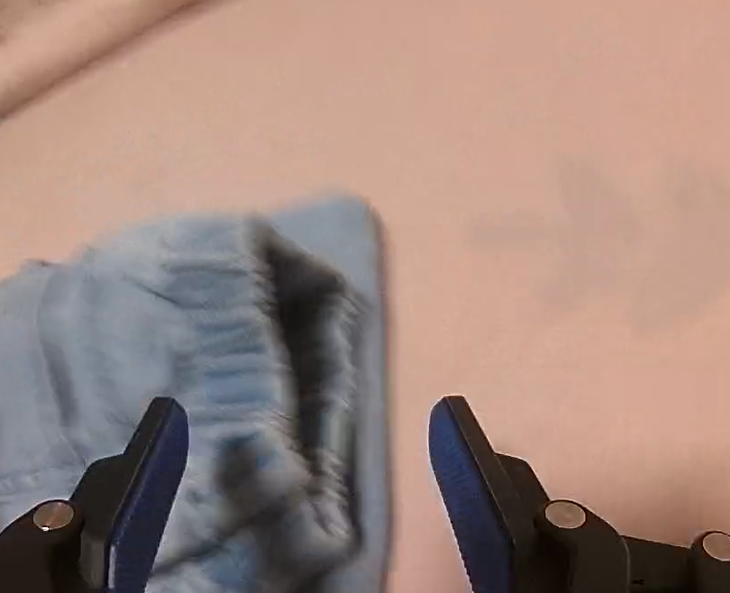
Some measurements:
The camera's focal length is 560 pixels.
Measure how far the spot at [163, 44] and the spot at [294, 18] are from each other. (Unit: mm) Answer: The spot at [163, 44] and the spot at [294, 18] sit about 158 millimetres from each other.
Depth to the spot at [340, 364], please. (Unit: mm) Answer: Looking through the camera, the spot at [340, 364] is about 179 millimetres away.
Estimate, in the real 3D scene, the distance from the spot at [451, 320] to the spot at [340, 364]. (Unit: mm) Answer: As the crow flies, the spot at [451, 320] to the spot at [340, 364] is 42 millimetres.
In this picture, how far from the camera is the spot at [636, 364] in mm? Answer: The camera sees the spot at [636, 364] at a depth of 156 millimetres.
